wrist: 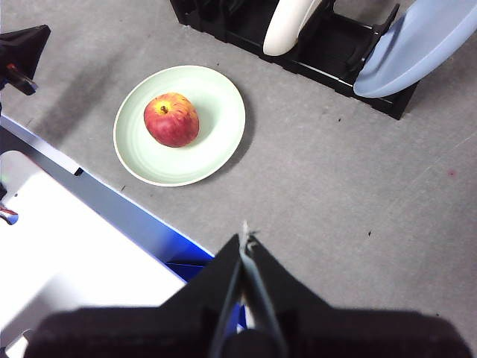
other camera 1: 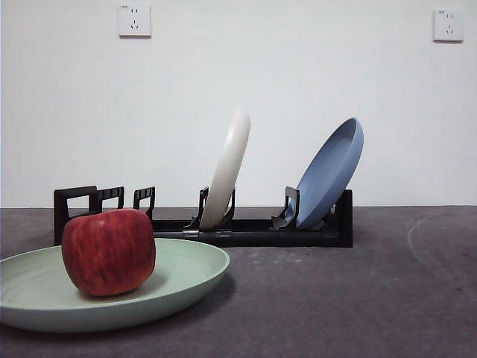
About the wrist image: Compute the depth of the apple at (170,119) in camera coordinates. 443 millimetres
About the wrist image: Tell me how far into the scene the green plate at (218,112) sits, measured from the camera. 510 millimetres
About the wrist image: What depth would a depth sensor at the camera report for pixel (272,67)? 530 millimetres
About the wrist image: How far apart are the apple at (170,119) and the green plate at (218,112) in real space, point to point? 91 millimetres
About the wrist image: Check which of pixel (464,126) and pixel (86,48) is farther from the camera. pixel (86,48)
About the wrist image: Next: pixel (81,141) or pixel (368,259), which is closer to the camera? pixel (368,259)
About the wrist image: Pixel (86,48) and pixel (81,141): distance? 186 millimetres
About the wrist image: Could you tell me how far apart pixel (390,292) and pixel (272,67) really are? 359 millimetres
